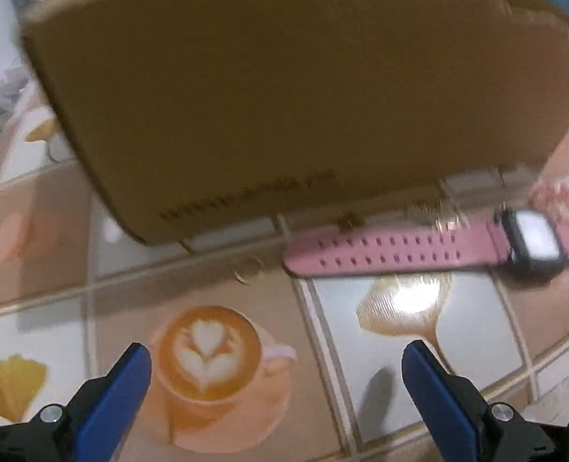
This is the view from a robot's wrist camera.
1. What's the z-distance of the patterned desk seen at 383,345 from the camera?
Roughly 5.0 inches.
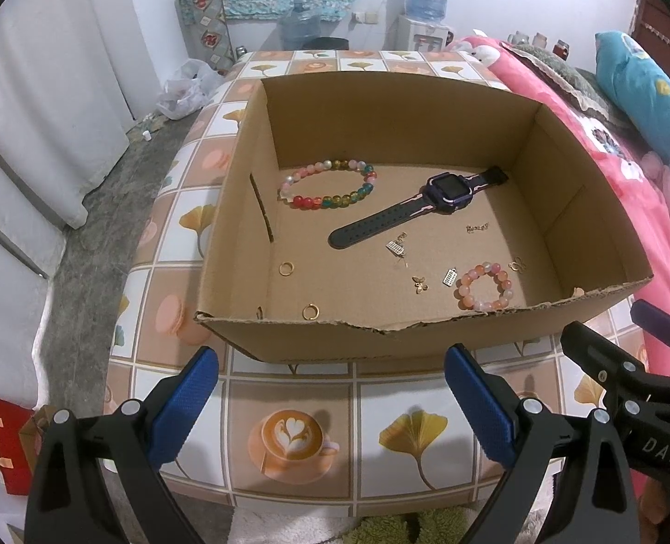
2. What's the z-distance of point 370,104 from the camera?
Roughly 9.4 inches.
